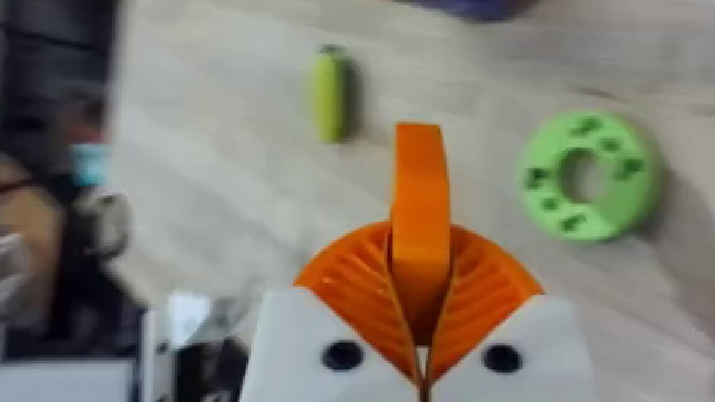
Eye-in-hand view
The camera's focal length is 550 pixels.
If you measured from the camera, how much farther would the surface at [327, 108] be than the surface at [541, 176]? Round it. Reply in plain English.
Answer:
The range offset of the surface at [327, 108] beyond the surface at [541, 176] is 0.15 m.
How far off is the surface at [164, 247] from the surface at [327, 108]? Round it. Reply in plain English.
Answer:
The surface at [327, 108] and the surface at [164, 247] are 0.39 m apart.
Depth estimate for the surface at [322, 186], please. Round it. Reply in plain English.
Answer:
Relative to the camera, the surface at [322, 186] sits at a depth of 0.57 m.
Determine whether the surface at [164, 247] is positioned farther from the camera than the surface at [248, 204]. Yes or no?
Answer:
Yes
